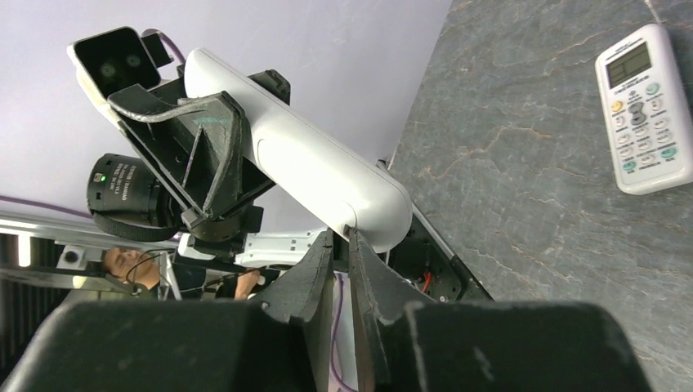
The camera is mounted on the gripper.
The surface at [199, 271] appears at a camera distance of 77.8 cm.
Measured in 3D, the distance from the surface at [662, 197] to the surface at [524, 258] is 13.4 cm.
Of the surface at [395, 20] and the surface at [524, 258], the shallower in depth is the surface at [524, 258].
